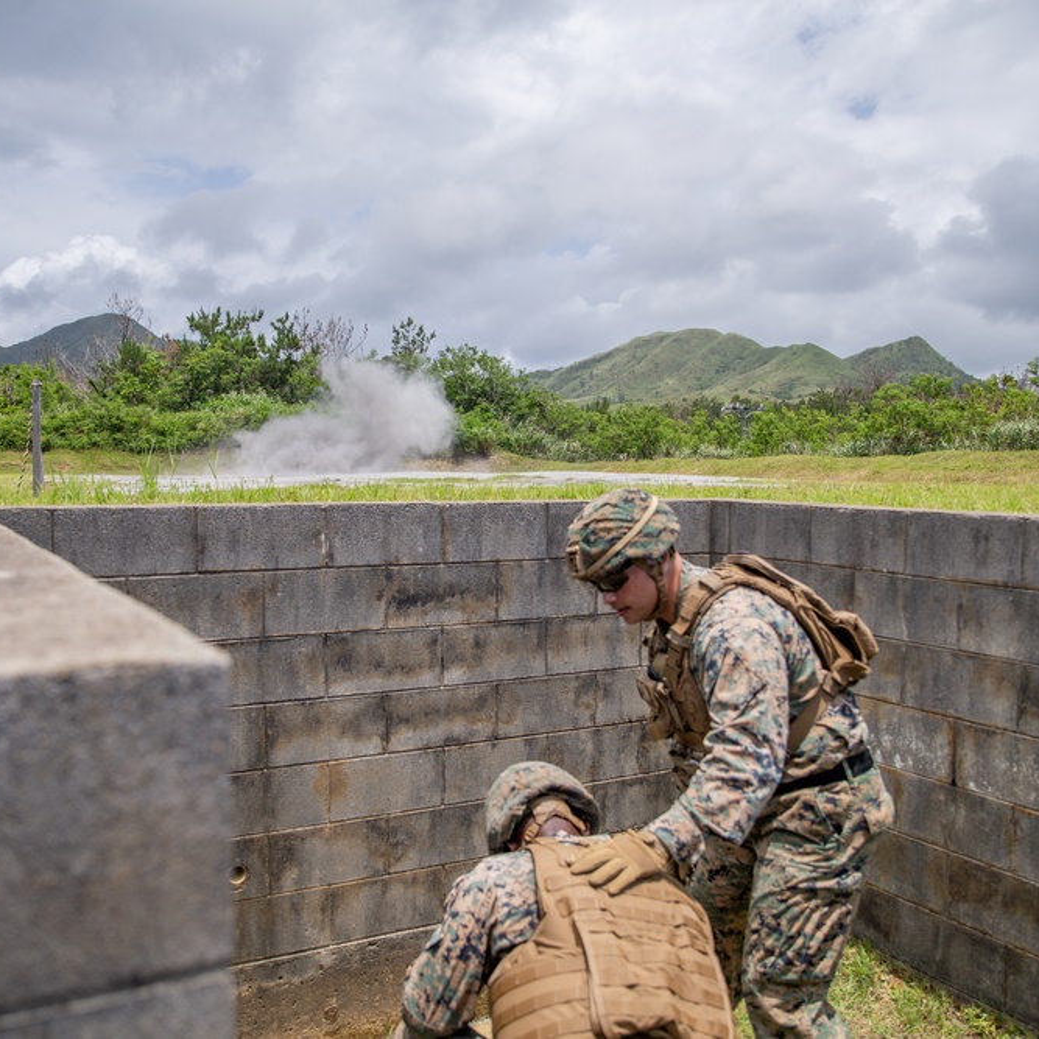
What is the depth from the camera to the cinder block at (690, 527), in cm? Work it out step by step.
Edges: (694, 499), (694, 562)
True size parallel to the image plane ≈ 37.8 cm
Apparent size = 562 - 499 = 63 px
Focal length ≈ 1040 px
Depth = focal length × true size / apparent size = 1040 × 37.8 / 63 = 624.0 cm
